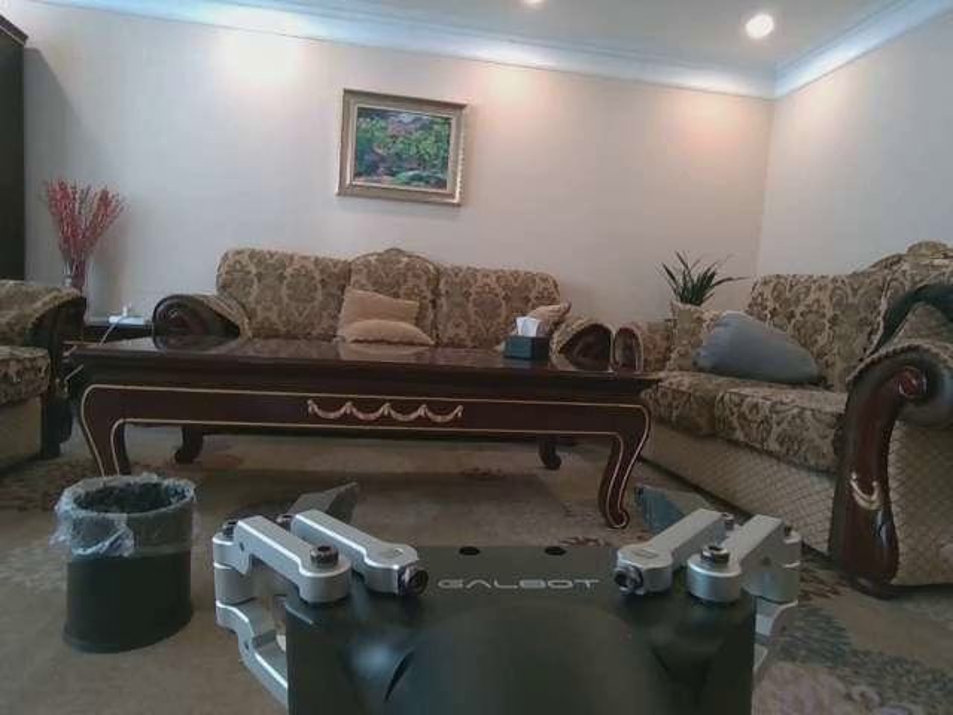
**Out of the bin near (128, 559) and the table near (359, 385), which is closer in?**
The bin.

**Quick check: how far is the table near (359, 385) from the bin near (128, 559)?**
0.77 m.

**How much length does the bin near (128, 559) have?**
0.35 m.

